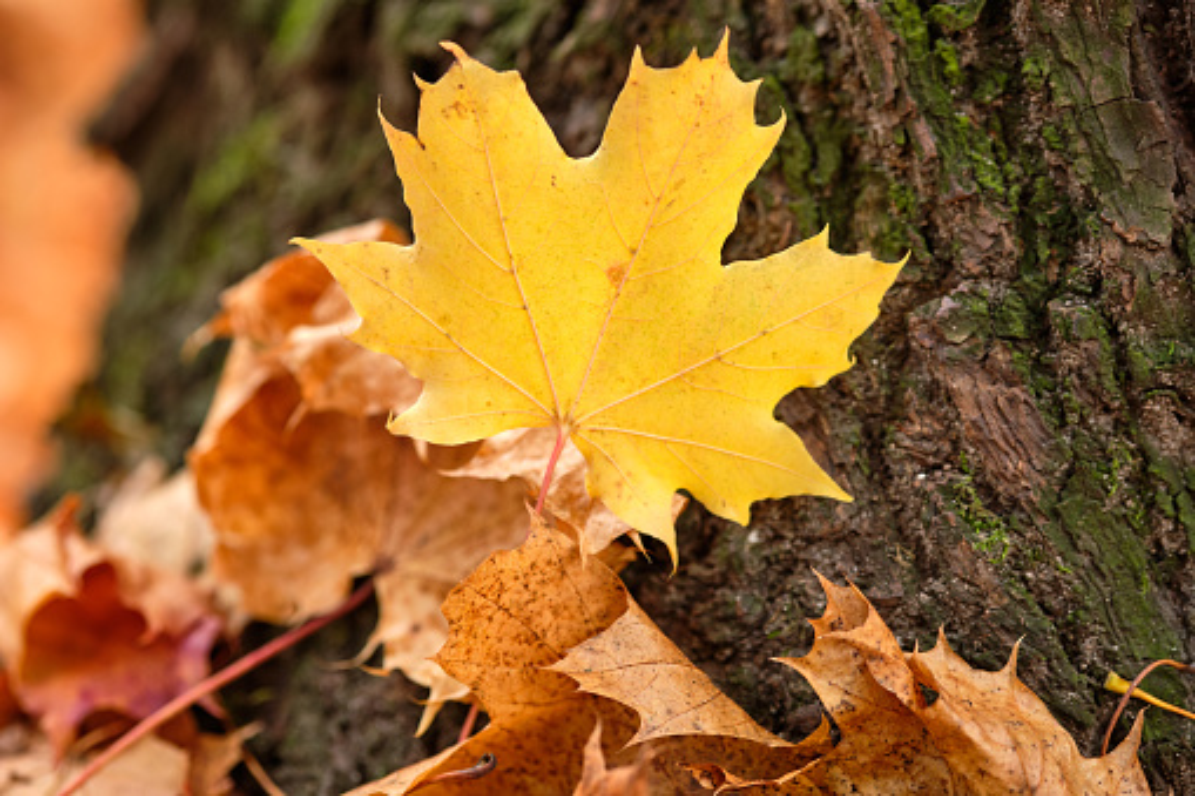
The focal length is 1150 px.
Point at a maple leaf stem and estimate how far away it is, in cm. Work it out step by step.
Location: (550, 470)
Opposite edges: (536, 515), (562, 426)
Size in the image = sqrt((562 - 536)^2 + (515 - 426)^2) = 93 px
Actual size ≈ 1.8 cm
Depth = focal length * actual size / size in the image = 1150 * 1.8 / 93 = 22.3 cm
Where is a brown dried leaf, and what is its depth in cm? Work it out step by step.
Location: (332, 473)
Opposite edges: (247, 280), (444, 698)
Size in the image = sqrt((444 - 247)^2 + (698 - 280)^2) = 462 px
Actual size ≈ 11.6 cm
Depth = focal length * actual size / size in the image = 1150 * 11.6 / 462 = 28.9 cm
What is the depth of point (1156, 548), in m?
0.22
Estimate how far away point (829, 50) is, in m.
0.25
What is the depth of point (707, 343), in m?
0.21
